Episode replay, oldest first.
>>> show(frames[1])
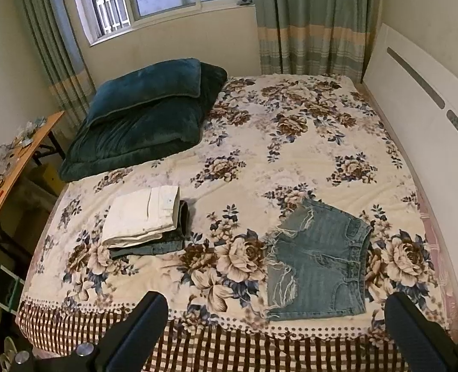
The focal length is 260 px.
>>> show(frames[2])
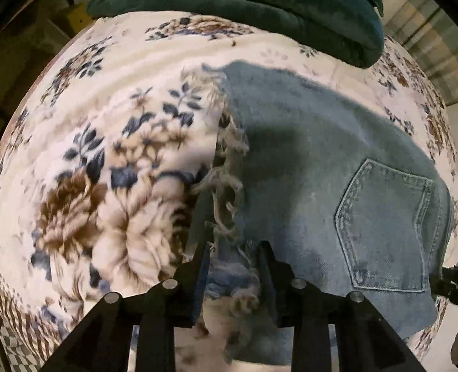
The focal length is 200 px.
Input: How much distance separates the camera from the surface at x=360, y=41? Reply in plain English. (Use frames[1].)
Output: The distance from the camera to the surface at x=360, y=41 comes out to 1.455 m.
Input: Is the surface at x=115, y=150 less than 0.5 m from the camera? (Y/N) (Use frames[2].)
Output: Y
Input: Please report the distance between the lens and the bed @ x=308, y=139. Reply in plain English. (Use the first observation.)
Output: The bed @ x=308, y=139 sits 1.198 m from the camera.
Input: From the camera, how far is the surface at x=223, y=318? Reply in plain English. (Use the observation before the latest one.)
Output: Measured from the camera, the surface at x=223, y=318 is 0.719 m away.
